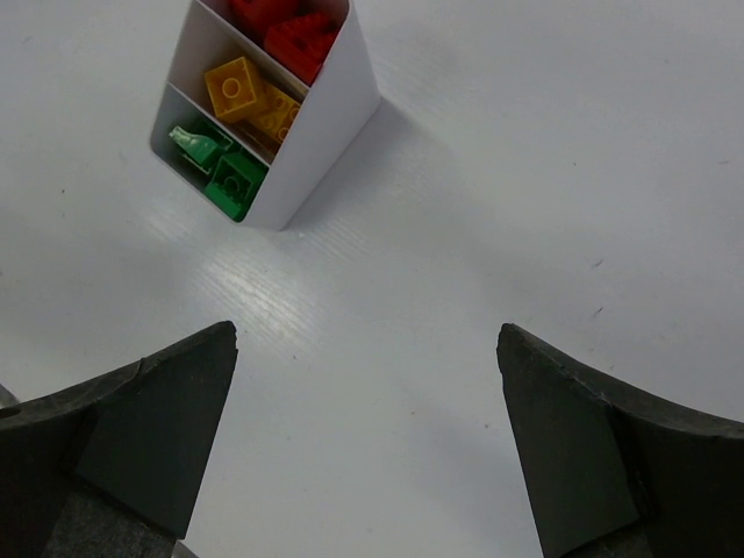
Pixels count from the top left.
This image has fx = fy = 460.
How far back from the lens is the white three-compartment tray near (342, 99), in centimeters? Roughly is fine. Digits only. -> 30
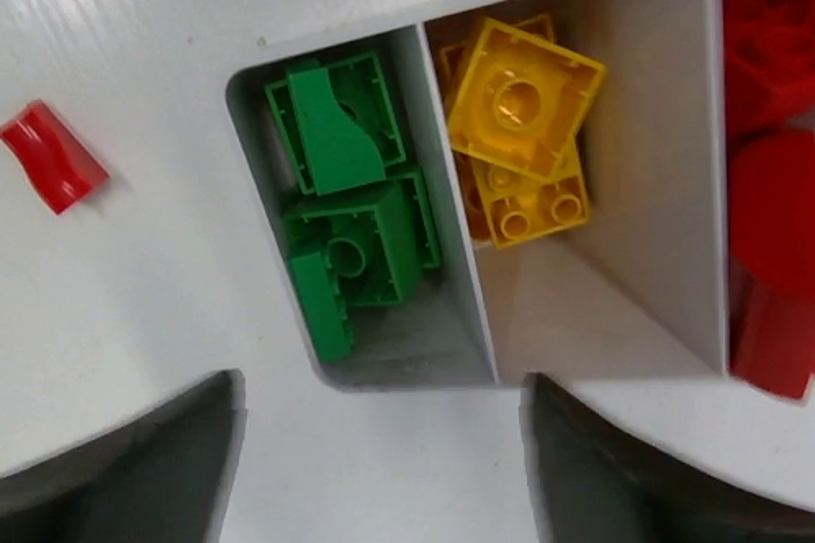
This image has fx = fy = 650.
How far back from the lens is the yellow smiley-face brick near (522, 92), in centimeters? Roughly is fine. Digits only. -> 16
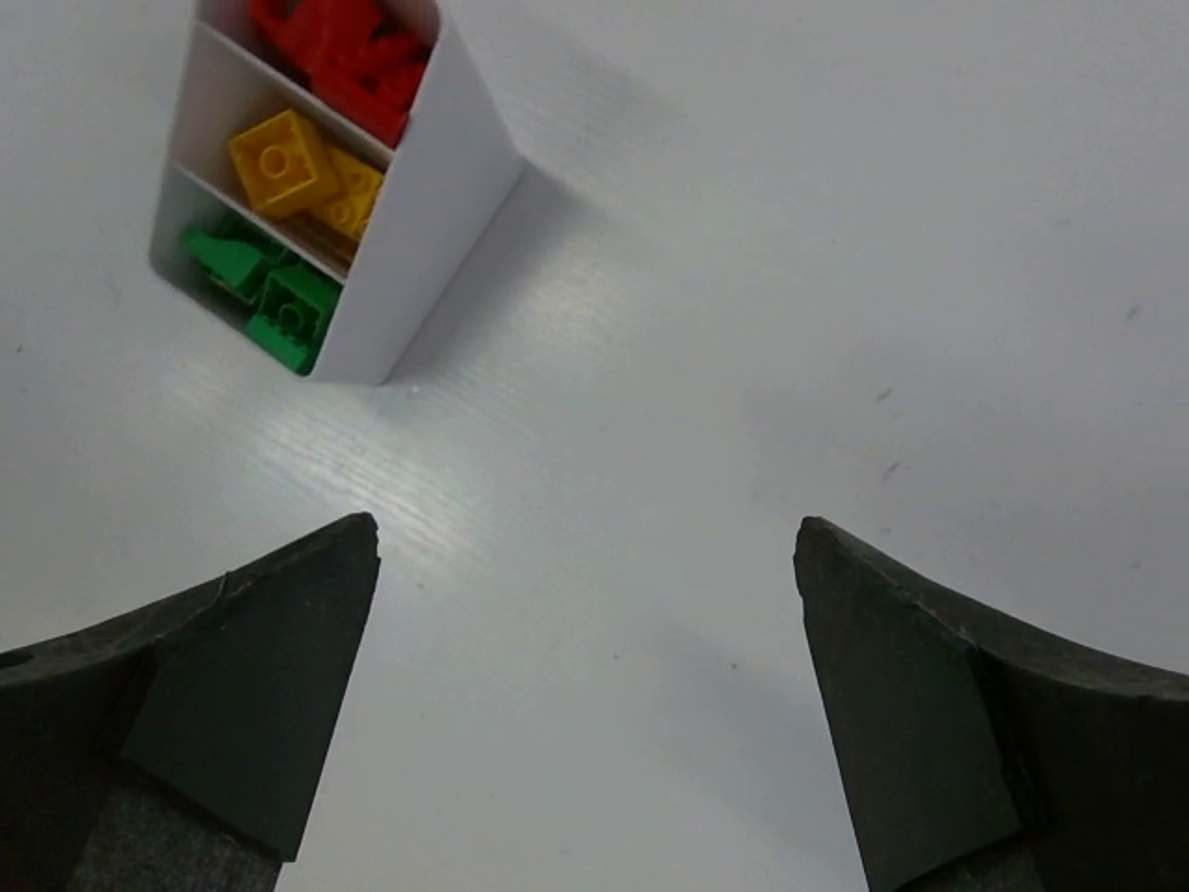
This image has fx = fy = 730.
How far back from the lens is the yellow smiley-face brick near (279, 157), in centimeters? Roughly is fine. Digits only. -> 31
